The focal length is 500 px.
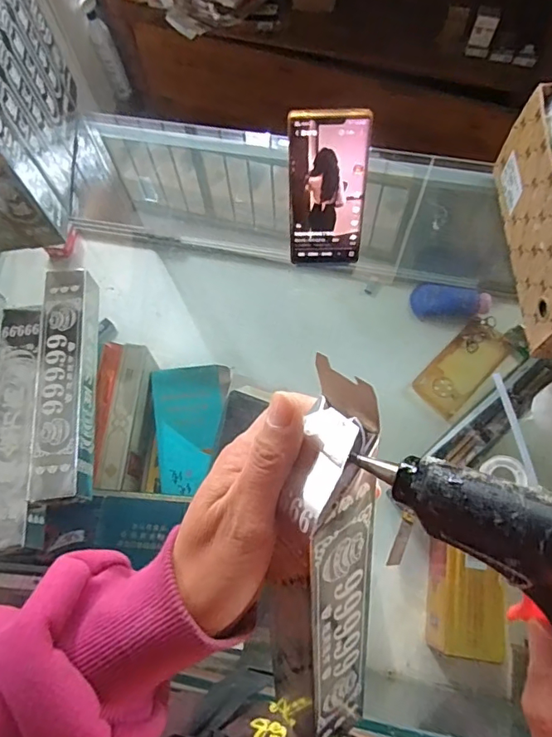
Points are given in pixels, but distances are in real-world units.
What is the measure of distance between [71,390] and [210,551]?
0.30 metres

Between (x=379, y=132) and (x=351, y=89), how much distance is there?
5.34 inches

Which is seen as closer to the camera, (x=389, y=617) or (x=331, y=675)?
(x=331, y=675)

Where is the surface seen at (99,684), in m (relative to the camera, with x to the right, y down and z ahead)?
(-0.078, 0.139, 0.219)

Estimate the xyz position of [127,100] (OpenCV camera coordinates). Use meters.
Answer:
(-0.454, -0.818, 1.515)

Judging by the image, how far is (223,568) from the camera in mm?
208

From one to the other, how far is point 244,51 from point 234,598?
4.624ft

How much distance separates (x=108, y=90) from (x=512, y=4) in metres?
1.15

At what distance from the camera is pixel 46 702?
20.2 centimetres

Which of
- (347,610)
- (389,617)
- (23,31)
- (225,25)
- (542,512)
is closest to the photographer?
(542,512)

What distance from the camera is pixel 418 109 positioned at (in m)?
1.34

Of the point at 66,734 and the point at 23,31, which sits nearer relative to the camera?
the point at 66,734

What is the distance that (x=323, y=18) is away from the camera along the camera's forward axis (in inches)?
48.98

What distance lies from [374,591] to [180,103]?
1.41 metres

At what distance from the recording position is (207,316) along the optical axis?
777 millimetres

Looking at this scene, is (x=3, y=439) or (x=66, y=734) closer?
(x=66, y=734)

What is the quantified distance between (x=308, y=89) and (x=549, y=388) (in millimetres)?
1194

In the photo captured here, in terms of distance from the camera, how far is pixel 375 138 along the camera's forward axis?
4.682ft

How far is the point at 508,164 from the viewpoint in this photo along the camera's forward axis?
0.53 meters

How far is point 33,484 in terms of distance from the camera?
42.9 centimetres

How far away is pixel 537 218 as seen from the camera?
467 mm

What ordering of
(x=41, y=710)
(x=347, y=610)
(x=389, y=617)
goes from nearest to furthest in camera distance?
(x=41, y=710), (x=347, y=610), (x=389, y=617)

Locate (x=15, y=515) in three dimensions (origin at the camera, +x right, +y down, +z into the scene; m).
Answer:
(-0.223, 0.126, 0.425)
